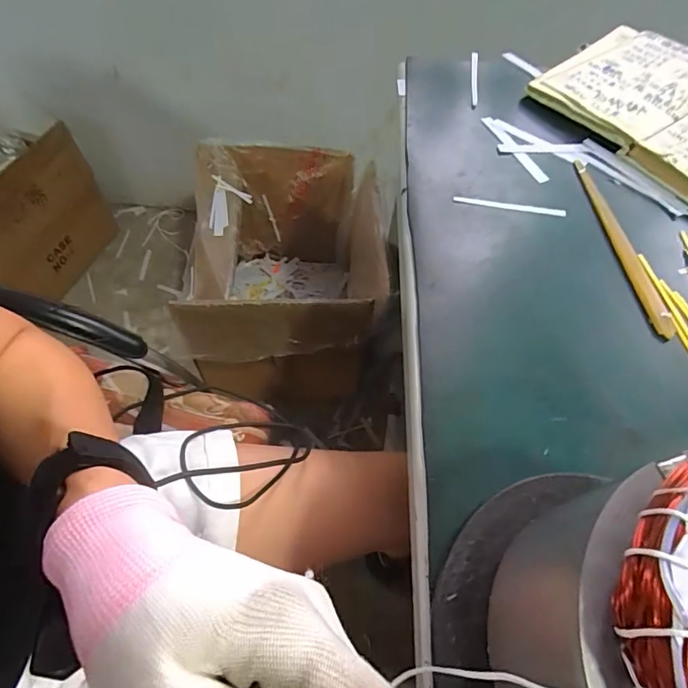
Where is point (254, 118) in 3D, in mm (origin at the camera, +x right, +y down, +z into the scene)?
(-228, -576, 1173)

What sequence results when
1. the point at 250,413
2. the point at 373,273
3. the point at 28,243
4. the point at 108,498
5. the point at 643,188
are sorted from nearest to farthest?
the point at 108,498 → the point at 643,188 → the point at 250,413 → the point at 373,273 → the point at 28,243

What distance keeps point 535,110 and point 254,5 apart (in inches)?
22.09

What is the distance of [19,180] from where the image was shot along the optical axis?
3.129 feet

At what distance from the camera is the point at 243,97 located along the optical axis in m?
1.11

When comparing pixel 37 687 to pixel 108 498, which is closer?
pixel 108 498

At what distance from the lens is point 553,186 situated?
0.48 meters

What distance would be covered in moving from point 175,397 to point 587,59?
664 mm

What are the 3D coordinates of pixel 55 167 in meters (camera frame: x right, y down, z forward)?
(-0.623, -0.383, 0.988)

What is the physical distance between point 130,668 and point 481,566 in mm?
216

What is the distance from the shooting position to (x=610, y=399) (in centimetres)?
36.4

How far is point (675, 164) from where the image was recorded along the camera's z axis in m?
0.47

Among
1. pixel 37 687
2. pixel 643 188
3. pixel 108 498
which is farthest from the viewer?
pixel 643 188

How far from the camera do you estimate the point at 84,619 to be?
153 millimetres

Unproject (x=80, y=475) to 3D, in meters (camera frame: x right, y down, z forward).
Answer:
(-0.114, 0.057, 0.201)

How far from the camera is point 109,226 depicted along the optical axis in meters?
1.17

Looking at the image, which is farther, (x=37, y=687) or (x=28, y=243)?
(x=28, y=243)

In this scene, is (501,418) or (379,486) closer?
(501,418)

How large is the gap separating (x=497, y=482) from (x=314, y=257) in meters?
0.89

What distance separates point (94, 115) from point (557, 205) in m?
1.14

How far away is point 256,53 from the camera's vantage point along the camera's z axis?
3.119ft

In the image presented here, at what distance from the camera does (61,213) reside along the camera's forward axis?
1035mm

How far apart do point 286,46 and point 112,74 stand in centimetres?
41.3
